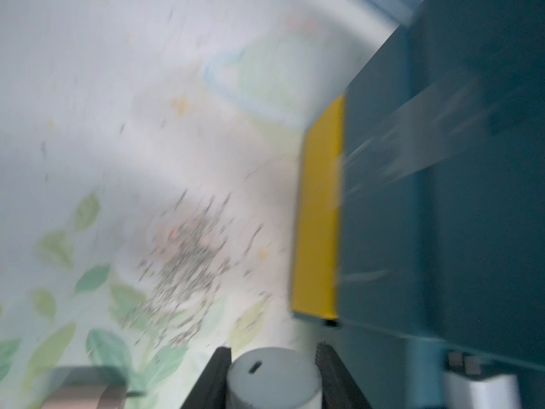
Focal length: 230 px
How far is pixel column 197, row 43 from where the picture was taken?
29.6 cm
How far is pixel column 447, row 334 from where the picture was taken?
9.8 cm
How far is pixel column 104, row 176 from where the picture was taken?
21.5 cm
How far is pixel column 360, row 387 from where the picture was taken?
17.9 cm
